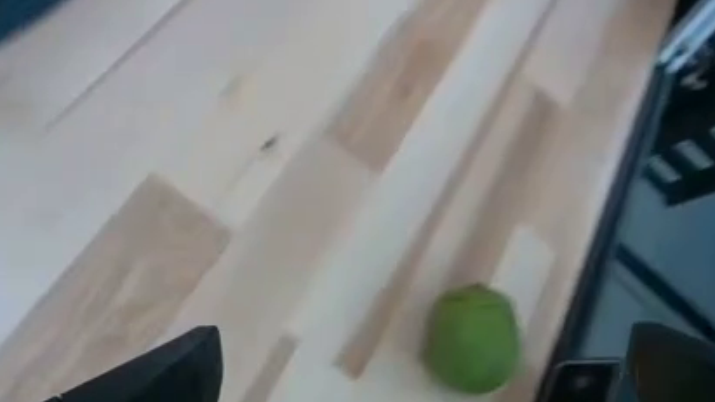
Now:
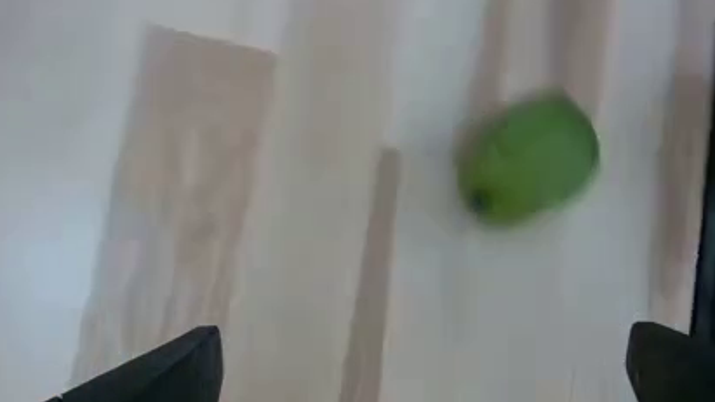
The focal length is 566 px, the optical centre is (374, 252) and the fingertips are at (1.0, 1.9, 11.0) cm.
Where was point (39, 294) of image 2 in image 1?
out of view
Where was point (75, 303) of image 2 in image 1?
out of view
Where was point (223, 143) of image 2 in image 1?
[164, 280]
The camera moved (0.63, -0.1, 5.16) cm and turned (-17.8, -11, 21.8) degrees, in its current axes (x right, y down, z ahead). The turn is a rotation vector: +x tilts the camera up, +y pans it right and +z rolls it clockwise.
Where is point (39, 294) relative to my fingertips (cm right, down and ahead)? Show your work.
In image 1: out of view, so can't triangulate
Estimated depth ≈ 18.6 cm
Right of the camera = (x - centre x) × depth / focal length = (39 - 374) × 18.6 / 566 = -11.0 cm
Down from the camera = (y - centre y) × depth / focal length = (294 - 252) × 18.6 / 566 = 1.4 cm
From the fingertips = (right, down, depth) - fingertips = (-11.0, 1.4, 18.6) - (1.0, 1.9, 11.0) = (-12.0, -0.5, 7.6) cm
Is that point where the fingertips would close? no
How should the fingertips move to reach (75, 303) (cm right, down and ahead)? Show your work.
In image 1: out of view, so can't triangulate
Estimated depth ≈ 18.8 cm
Right of the camera = (x - centre x) × depth / focal length = (75 - 374) × 18.8 / 566 = -9.9 cm
Down from the camera = (y - centre y) × depth / focal length = (303 - 252) × 18.8 / 566 = 1.7 cm
From the fingertips = (right, down, depth) - fingertips = (-9.9, 1.7, 18.8) - (1.0, 1.9, 11.0) = (-10.9, -0.2, 7.8) cm
Is that point where the fingertips would close? no
